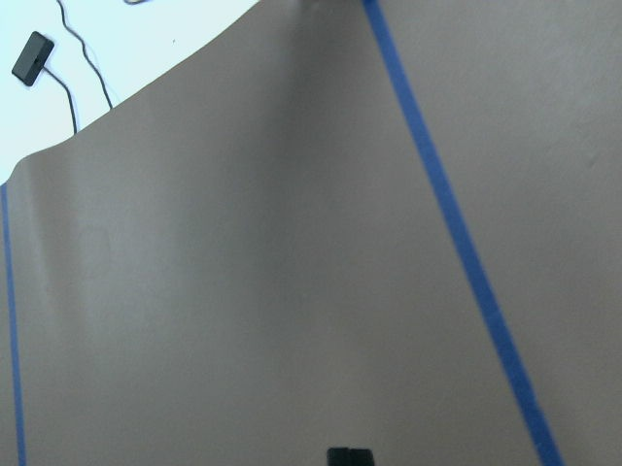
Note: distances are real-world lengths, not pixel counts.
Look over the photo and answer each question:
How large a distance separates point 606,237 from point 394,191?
0.395 ft

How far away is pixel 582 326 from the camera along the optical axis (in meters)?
0.24

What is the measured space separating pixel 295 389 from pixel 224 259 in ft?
0.35

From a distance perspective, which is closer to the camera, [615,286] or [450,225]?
[615,286]

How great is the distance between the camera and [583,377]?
232 mm

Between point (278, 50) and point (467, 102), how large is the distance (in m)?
0.15

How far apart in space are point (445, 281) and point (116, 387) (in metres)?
0.26

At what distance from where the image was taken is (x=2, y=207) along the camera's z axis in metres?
0.44

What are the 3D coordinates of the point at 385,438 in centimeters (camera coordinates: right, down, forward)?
(4.3, 12.2, 26.3)

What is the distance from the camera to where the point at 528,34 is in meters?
0.28

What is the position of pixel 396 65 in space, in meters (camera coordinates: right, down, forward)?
(0.058, -0.114, 0.307)

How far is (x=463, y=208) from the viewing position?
27.2cm

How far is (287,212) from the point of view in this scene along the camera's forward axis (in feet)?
1.04

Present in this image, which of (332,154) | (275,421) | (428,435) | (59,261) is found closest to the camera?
(428,435)

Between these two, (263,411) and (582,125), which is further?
(263,411)

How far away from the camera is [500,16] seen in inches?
11.20

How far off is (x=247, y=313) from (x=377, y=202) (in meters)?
0.12

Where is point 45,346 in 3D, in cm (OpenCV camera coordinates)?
(-22.7, 9.8, 38.1)

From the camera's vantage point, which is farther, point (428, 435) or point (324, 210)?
point (324, 210)

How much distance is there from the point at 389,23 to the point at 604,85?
14.2cm

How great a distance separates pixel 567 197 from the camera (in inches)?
9.89

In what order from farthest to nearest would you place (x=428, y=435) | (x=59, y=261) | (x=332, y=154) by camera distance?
1. (x=59, y=261)
2. (x=332, y=154)
3. (x=428, y=435)

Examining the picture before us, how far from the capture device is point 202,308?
329mm
